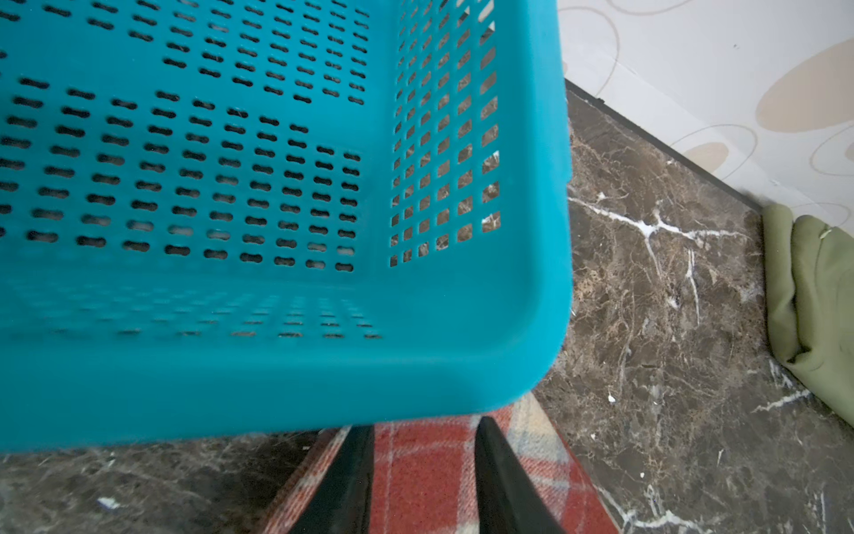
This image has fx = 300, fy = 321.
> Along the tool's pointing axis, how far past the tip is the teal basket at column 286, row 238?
Roughly 0.086 metres ahead of the tips.
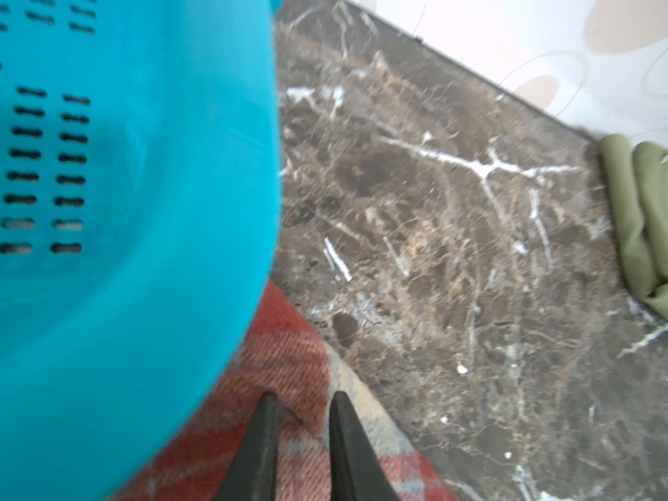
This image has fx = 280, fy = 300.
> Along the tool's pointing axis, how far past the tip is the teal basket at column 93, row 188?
Roughly 0.055 metres ahead of the tips.
